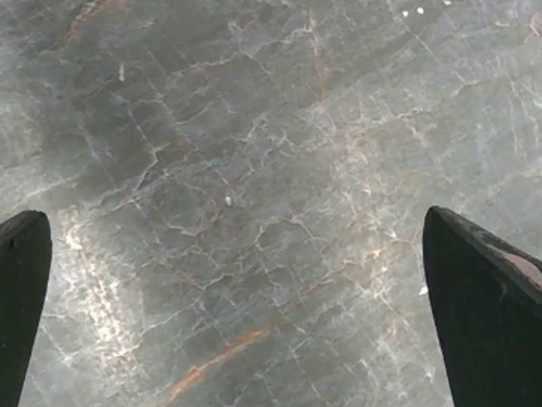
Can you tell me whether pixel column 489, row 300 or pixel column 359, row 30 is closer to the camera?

Pixel column 489, row 300.

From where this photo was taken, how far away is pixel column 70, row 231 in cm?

Approximately 27.5cm.

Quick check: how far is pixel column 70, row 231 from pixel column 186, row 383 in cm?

Approximately 8.9cm.

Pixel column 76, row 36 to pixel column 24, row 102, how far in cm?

Approximately 3.5cm.

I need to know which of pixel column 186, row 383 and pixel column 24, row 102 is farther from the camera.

Pixel column 186, row 383.

